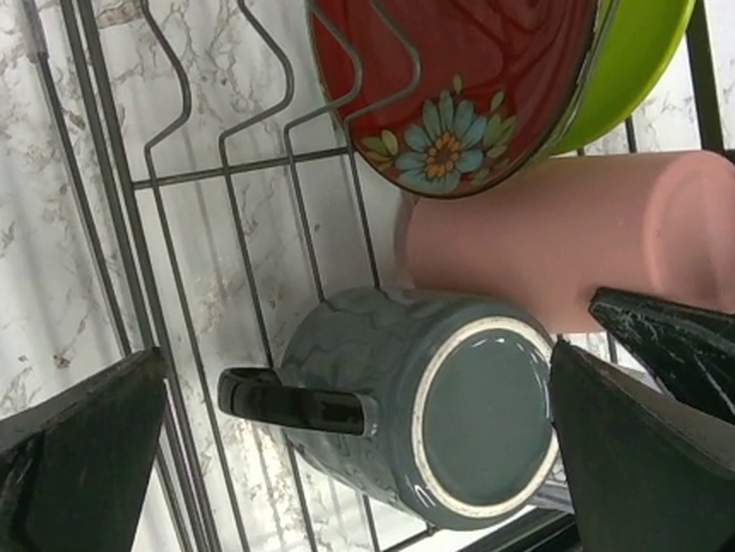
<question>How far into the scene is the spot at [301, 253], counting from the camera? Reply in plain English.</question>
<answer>The estimated depth of the spot at [301, 253] from the camera is 12.6 in.</answer>
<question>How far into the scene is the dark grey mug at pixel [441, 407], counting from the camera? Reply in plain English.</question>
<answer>The estimated depth of the dark grey mug at pixel [441, 407] from the camera is 8.8 in.</answer>
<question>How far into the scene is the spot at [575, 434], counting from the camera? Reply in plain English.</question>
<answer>The estimated depth of the spot at [575, 434] from the camera is 5.2 in.</answer>
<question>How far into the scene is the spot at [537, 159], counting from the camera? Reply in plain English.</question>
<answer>The estimated depth of the spot at [537, 159] from the camera is 9.0 in.</answer>
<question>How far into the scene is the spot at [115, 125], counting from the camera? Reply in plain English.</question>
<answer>The estimated depth of the spot at [115, 125] from the camera is 11.0 in.</answer>
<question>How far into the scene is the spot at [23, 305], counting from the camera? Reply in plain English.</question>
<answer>The estimated depth of the spot at [23, 305] from the camera is 10.3 in.</answer>
